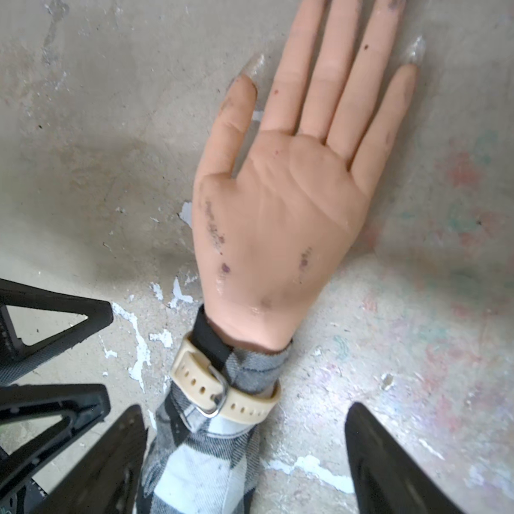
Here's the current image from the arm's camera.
tool tip to the metal buckle at <217, 375>, distance please
Measure in centimetres. Answer in a sentence. -> The metal buckle at <217, 375> lies roughly 4.5 centimetres from the fingertips.
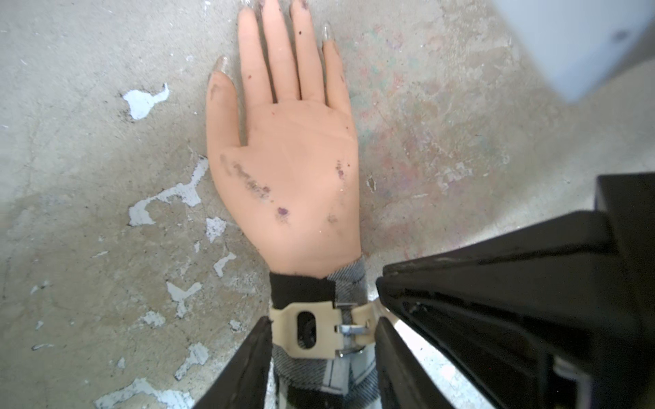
tool tip to the cream strap at <333, 330>, distance please
Measure in centimetres. Answer in a sentence. -> The cream strap at <333, 330> lies roughly 0.5 centimetres from the fingertips.
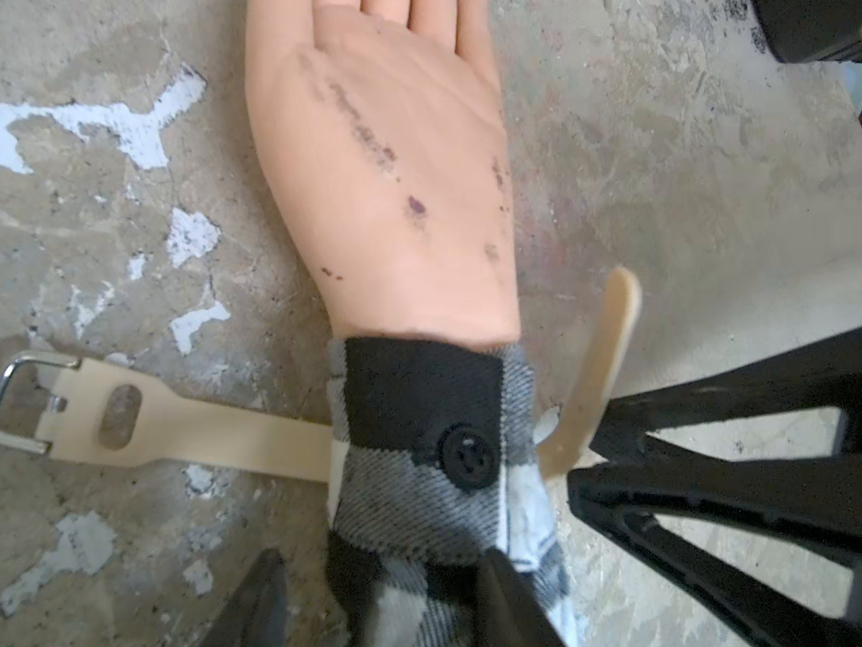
tool tip to the cream strap at <216, 434>, distance please
Measure in centimetres. Answer in a sentence. -> The cream strap at <216, 434> lies roughly 5.9 centimetres from the fingertips.
